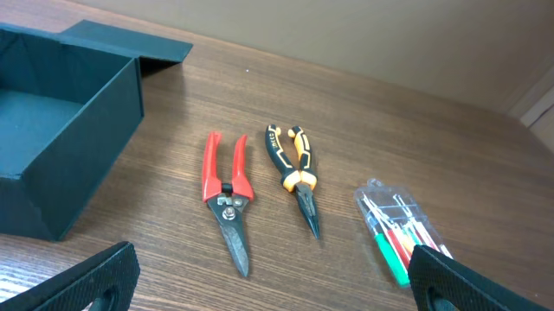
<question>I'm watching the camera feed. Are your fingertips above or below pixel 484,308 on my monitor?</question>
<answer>above</answer>
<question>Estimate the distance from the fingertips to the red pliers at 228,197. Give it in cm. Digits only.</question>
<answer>19.2</answer>
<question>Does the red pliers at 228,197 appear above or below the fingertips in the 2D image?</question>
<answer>above</answer>
